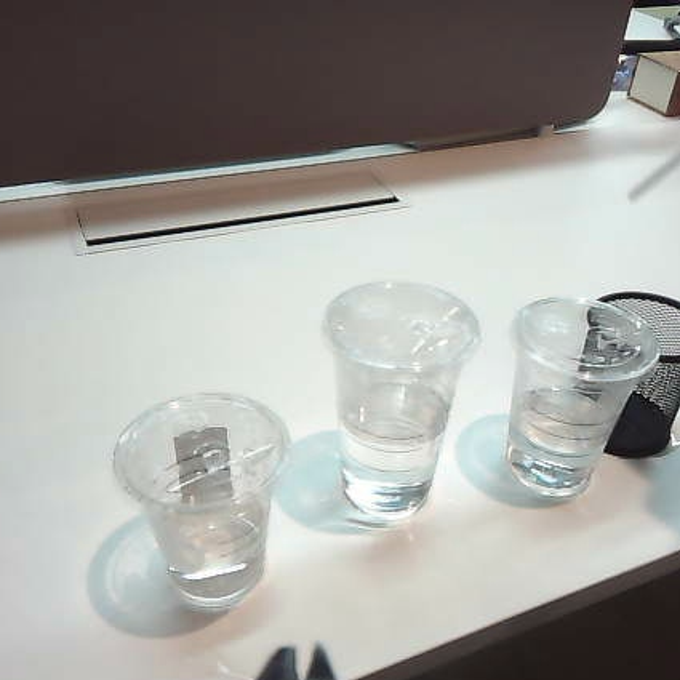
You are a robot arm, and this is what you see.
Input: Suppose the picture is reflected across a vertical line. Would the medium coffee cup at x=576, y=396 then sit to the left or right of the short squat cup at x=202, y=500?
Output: left
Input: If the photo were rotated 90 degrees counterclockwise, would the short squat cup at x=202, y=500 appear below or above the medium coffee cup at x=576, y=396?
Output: below
